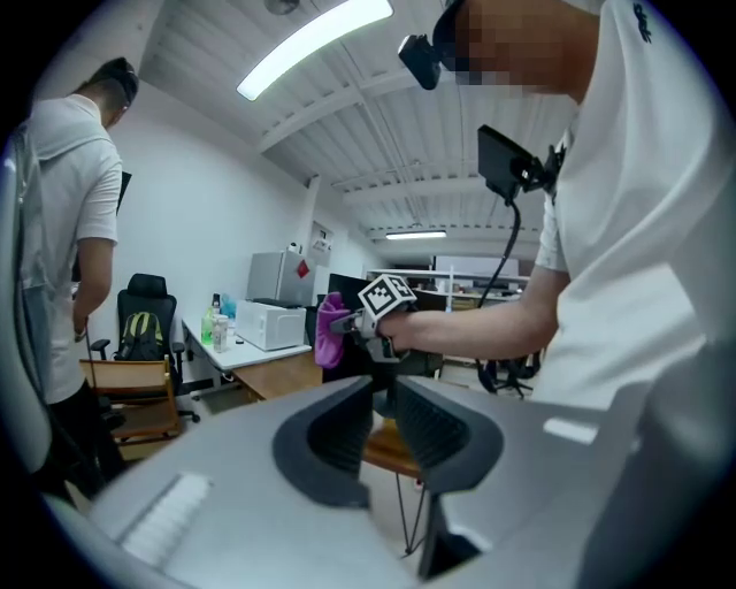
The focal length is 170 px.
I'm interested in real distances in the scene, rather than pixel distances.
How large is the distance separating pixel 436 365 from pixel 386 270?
3.13m

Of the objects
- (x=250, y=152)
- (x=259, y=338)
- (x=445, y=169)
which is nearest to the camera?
(x=259, y=338)

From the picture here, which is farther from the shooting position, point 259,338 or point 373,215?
point 373,215

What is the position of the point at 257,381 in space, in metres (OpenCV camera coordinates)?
(-0.482, 0.366, 0.601)

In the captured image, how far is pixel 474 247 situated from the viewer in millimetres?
3379

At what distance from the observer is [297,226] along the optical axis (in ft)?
7.20

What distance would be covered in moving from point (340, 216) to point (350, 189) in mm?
469

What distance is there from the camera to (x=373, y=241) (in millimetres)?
4236

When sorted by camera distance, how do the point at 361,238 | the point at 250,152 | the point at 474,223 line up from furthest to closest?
the point at 361,238, the point at 474,223, the point at 250,152

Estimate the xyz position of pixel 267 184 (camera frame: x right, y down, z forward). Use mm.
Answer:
(-1254, -1288, 1686)

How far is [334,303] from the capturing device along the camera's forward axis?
1.325 feet

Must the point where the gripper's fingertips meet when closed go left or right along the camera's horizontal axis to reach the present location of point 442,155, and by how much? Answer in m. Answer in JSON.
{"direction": "right", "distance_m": 0.775}

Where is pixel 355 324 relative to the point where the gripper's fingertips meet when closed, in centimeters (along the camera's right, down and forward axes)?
(-4.3, 1.1, 23.7)

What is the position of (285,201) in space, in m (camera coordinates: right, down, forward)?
(-1.132, -1.183, 1.970)

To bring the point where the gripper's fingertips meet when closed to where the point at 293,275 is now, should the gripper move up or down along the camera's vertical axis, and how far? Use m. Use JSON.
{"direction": "up", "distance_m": 0.224}

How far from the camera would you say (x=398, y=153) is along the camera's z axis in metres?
1.68

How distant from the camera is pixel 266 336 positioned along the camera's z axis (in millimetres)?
864

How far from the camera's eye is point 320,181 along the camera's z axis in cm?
218.7

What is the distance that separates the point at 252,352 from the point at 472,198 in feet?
10.45

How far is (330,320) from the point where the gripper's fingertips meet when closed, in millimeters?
294

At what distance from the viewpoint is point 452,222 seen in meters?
3.17

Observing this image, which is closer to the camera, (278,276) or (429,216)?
(278,276)

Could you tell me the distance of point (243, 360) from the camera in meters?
0.71

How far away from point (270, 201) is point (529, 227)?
4.32 m

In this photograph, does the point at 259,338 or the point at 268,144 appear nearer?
the point at 259,338

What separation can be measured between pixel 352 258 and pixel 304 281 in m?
1.84

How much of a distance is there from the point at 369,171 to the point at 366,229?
1837mm
